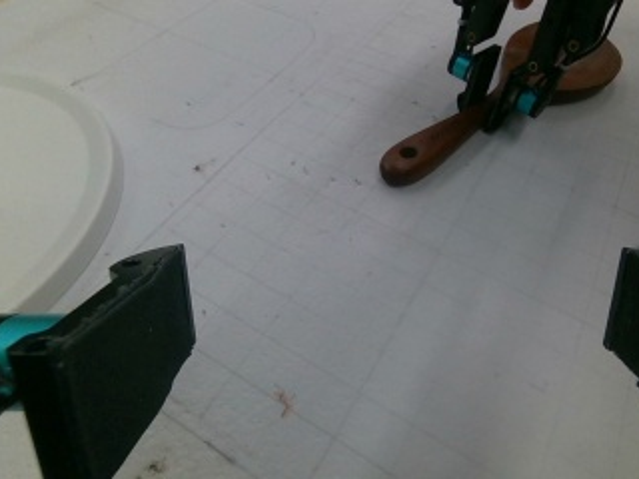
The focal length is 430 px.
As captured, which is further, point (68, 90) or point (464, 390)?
point (68, 90)

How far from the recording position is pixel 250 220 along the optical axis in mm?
219

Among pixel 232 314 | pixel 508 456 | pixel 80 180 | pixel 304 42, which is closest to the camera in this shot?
pixel 508 456

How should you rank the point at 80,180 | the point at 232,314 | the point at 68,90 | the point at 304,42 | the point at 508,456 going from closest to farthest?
1. the point at 508,456
2. the point at 232,314
3. the point at 80,180
4. the point at 68,90
5. the point at 304,42

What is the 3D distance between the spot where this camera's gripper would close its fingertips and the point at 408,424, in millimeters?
81

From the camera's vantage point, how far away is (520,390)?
0.166 m

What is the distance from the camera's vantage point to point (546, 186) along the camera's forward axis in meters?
0.233

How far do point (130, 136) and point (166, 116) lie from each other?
25 mm

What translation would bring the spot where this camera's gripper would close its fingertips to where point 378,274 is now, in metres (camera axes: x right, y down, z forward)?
(0.008, 0.010, 0.088)

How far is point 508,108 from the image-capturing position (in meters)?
0.248

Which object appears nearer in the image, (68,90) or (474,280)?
(474,280)

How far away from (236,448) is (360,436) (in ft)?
0.146

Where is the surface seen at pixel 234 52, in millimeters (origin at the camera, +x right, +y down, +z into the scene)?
(-60, -133, 312)

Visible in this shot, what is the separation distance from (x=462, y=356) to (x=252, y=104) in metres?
0.195

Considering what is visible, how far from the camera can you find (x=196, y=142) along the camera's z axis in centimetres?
25.5

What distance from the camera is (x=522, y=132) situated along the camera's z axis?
26.0cm

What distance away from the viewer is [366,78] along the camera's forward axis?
29.3 centimetres

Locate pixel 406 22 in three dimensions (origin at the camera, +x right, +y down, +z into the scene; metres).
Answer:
(0.070, -0.174, 0.341)

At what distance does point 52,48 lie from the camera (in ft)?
1.025

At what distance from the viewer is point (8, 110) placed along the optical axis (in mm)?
258

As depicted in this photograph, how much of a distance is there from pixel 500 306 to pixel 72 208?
204mm

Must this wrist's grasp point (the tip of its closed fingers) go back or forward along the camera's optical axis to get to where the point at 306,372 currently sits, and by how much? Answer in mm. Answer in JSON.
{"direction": "forward", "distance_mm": 62}

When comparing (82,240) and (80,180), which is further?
(80,180)

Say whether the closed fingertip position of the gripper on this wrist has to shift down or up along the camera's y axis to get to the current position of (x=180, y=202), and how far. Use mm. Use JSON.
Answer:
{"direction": "up", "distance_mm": 25}

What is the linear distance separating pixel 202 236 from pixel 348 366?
3.73 inches

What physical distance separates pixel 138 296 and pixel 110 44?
0.309m

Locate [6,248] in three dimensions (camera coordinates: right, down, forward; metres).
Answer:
(-0.137, 0.004, 0.200)
